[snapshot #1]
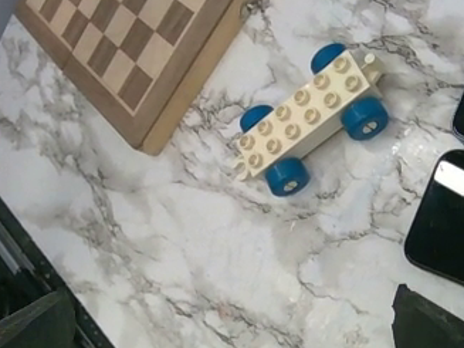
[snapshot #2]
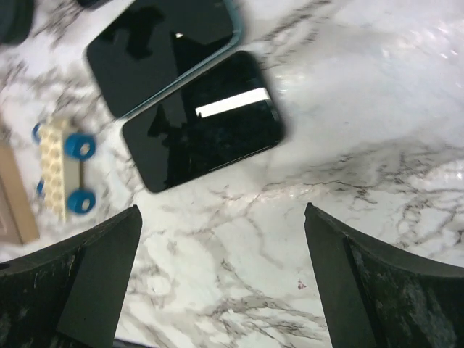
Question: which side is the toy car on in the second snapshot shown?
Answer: left

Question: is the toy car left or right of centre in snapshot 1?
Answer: right

